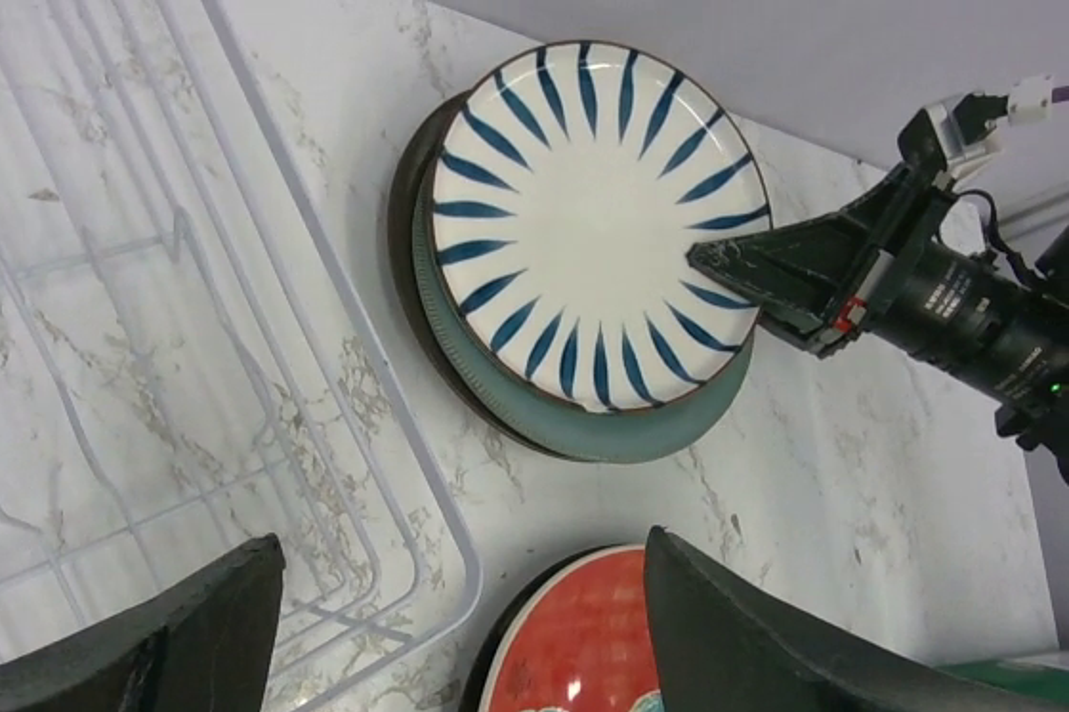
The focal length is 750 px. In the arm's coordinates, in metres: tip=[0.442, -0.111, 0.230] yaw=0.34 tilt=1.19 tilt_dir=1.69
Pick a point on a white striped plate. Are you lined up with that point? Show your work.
White striped plate: pixel (590, 218)
Going straight down, the gripper lands at: (236, 612)
Error right in the image ≈ 0.167 m
Error up in the image ≈ 0.217 m
Image right, in the arm's axes = (cos(yaw), sin(yaw)) = (cos(0.34), sin(0.34)) = (0.943, 0.333)
Image up, in the arm's axes = (-sin(yaw), cos(yaw)) = (-0.333, 0.943)
Move = error right × image right + error up × image up = 0.167 × (0.943, 0.333) + 0.217 × (-0.333, 0.943) = (0.085, 0.260) m
Target = tip + move = (0.442, -0.111) + (0.085, 0.260) = (0.527, 0.149) m
Distance to move = √(0.085² + 0.260²) = 0.274 m
Lined up (within 0.02 m)? 0.274 ≥ 0.02, so no
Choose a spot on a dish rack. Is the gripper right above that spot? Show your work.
Dish rack: pixel (79, 384)
Going straight down, the gripper lands at: (236, 612)
Error right in the image ≈ -0.074 m
Error up in the image ≈ 0.094 m
Image right, in the arm's axes = (cos(yaw), sin(yaw)) = (cos(0.34), sin(0.34)) = (0.943, 0.333)
Image up, in the arm's axes = (-sin(yaw), cos(yaw)) = (-0.333, 0.943)
Move = error right × image right + error up × image up = -0.074 × (0.943, 0.333) + 0.094 × (-0.333, 0.943) = (-0.101, 0.064) m
Target = tip + move = (0.442, -0.111) + (-0.101, 0.064) = (0.341, -0.047) m
Distance to move = √((-0.101)² + 0.064²) = 0.120 m
Lined up (within 0.02 m)? 0.120 ≥ 0.02, so no
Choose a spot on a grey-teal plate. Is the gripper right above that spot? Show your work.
Grey-teal plate: pixel (611, 434)
Going straight down, the gripper lands at: (236, 612)
Error right in the image ≈ 0.184 m
Error up in the image ≈ 0.097 m
Image right, in the arm's axes = (cos(yaw), sin(yaw)) = (cos(0.34), sin(0.34)) = (0.943, 0.333)
Image up, in the arm's axes = (-sin(yaw), cos(yaw)) = (-0.333, 0.943)
Move = error right × image right + error up × image up = 0.184 × (0.943, 0.333) + 0.097 × (-0.333, 0.943) = (0.141, 0.153) m
Target = tip + move = (0.442, -0.111) + (0.141, 0.153) = (0.583, 0.042) m
Distance to move = √(0.141² + 0.153²) = 0.208 m
Lined up (within 0.02 m)? 0.208 ≥ 0.02, so no
